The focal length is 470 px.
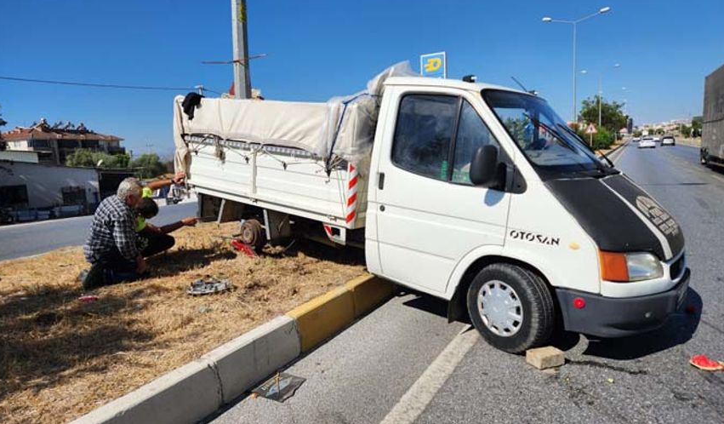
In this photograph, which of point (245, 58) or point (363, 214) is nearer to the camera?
point (363, 214)

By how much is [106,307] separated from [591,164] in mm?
4622

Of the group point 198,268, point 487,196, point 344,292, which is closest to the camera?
point 487,196

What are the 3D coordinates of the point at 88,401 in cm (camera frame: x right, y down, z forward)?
(-164, 113, 282)

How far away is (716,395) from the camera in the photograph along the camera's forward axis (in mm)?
3078

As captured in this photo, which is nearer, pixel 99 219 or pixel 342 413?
pixel 342 413

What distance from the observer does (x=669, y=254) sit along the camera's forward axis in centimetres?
343

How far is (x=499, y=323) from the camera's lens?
378cm

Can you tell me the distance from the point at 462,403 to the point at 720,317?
9.48 feet

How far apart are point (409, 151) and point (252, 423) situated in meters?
2.58

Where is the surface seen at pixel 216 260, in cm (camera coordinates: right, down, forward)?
(-192, 64, 621)

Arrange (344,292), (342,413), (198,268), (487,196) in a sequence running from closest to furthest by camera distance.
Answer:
(342,413), (487,196), (344,292), (198,268)

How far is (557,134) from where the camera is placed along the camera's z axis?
4.31 meters

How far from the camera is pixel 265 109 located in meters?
5.83

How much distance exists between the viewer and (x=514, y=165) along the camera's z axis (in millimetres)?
3667

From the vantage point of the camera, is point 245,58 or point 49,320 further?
point 245,58

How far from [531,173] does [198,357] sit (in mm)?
2793

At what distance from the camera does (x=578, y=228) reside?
10.9 feet

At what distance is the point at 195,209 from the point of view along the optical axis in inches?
517

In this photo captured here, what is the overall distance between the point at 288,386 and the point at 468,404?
1.28 meters

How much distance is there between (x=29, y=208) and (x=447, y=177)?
44.0 m

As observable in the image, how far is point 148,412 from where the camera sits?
9.06 ft

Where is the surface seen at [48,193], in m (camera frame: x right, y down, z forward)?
(-26.82, -1.57, 40.26)
